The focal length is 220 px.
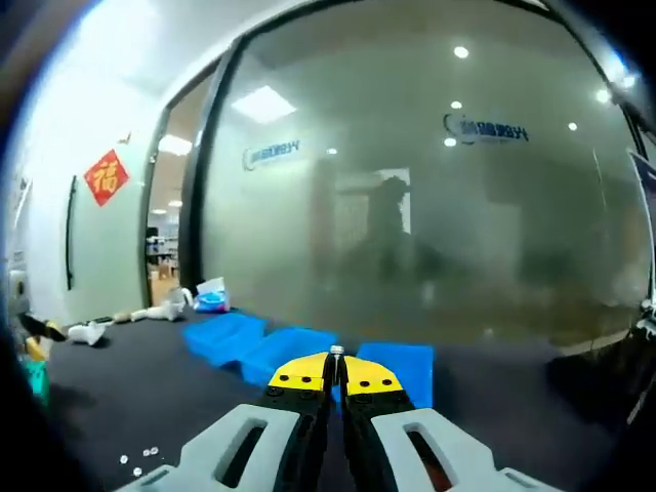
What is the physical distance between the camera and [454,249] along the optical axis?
1.427 feet

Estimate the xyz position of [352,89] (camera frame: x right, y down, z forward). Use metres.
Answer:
(0.042, -0.485, 0.511)

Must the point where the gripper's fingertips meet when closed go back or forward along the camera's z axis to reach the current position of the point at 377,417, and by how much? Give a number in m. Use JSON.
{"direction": "back", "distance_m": 0.075}

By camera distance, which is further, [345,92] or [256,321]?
[345,92]

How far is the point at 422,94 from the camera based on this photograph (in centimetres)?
43.3

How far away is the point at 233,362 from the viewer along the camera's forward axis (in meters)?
0.352

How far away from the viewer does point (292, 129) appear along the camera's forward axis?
1.954ft

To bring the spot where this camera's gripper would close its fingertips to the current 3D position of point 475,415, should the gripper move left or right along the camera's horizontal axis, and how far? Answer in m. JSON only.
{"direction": "right", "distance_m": 0.175}

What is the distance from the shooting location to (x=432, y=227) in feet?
1.490

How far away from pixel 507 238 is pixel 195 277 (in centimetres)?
108.7

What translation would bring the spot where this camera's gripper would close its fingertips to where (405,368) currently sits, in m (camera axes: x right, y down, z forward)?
(0.100, 0.135, 0.183)

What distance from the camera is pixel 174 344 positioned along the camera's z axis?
0.366 metres

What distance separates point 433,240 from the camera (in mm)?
455

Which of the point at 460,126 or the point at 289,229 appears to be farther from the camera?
the point at 289,229

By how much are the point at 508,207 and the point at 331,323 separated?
0.535 meters

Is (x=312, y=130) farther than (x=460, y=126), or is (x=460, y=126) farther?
(x=312, y=130)

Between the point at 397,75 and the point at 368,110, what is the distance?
156 mm

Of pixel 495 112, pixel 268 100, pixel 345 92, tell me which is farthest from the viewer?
pixel 268 100

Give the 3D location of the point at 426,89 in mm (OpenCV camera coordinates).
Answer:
(239, -441, 426)

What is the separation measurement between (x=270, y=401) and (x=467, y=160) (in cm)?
54.6

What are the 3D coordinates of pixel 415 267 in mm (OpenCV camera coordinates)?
(176, 31, 473)

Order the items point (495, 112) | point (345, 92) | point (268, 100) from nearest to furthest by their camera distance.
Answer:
point (495, 112), point (345, 92), point (268, 100)

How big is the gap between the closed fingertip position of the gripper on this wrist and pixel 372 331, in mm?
423

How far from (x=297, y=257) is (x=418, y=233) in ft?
1.070

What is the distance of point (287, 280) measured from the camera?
2.018 feet

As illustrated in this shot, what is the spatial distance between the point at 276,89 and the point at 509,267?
3.061ft

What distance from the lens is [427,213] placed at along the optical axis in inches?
17.96
